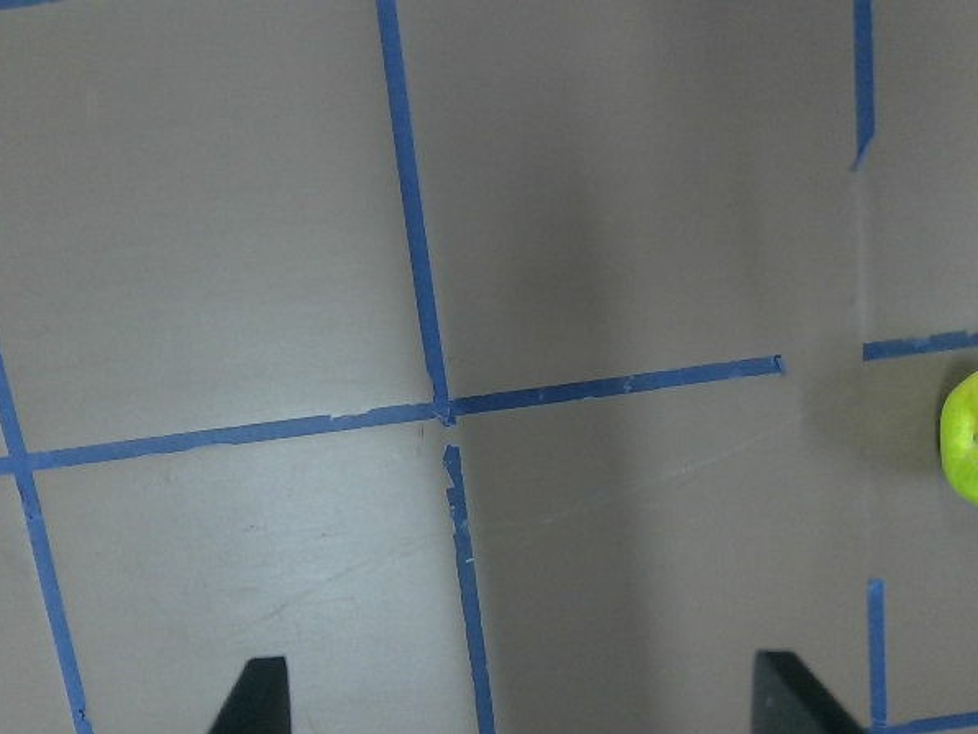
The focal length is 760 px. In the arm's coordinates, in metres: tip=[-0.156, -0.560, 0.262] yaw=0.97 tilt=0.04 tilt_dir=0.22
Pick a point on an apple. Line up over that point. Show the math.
Apple: pixel (954, 422)
Spot straight below the gripper: (468, 431)
Gap right in the image ≈ 0.266 m
Gap up in the image ≈ 0.001 m
Image right, in the arm's axes = (cos(yaw), sin(yaw)) = (cos(0.97), sin(0.97)) = (0.565, 0.825)
Image up, in the arm's axes = (-sin(yaw), cos(yaw)) = (-0.825, 0.565)
Move = gap right · image right + gap up · image up = 0.266 · (0.565, 0.825) + 0.001 · (-0.825, 0.565) = (0.149, 0.220) m
Goal = tip + move = (-0.156, -0.560) + (0.149, 0.220) = (-0.007, -0.340) m
Length of the move = √(0.149² + 0.220²) = 0.266 m
Already lined up (within 0.02 m)? 0.266 ≥ 0.02, so no
